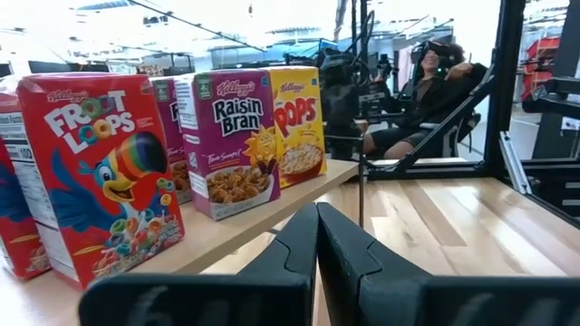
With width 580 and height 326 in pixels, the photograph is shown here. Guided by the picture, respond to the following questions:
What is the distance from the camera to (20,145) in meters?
0.152

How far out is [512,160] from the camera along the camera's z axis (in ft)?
2.116

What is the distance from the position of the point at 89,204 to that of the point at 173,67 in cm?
499.6

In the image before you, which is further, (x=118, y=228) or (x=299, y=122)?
(x=299, y=122)

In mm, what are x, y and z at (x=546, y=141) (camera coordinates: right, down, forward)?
(2859, -267, 3254)

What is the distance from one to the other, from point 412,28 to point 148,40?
12.437ft

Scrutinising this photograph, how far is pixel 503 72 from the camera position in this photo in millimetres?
649

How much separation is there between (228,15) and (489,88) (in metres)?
4.579

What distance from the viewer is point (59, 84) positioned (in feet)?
0.495

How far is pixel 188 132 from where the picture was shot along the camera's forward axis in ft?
0.800

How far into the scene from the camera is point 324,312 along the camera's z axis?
33.7cm

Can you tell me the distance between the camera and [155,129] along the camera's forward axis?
19.8 centimetres

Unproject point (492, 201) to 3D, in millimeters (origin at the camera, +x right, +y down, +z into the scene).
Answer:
(402, 72, 583)

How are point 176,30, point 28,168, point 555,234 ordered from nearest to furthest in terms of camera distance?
point 28,168
point 555,234
point 176,30

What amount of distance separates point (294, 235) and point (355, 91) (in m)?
0.518

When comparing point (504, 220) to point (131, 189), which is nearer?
point (131, 189)

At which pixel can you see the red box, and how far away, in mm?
(100, 172), 172 mm

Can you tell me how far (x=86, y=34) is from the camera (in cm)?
409.4
